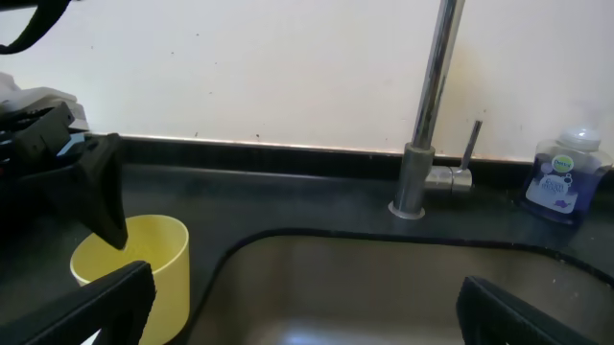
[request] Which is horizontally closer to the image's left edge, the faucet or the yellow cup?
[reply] the yellow cup
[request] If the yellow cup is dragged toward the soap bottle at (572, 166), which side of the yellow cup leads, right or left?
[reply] right
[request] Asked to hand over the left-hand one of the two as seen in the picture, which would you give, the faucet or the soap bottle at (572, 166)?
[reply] the faucet
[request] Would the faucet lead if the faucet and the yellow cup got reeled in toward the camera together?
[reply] no
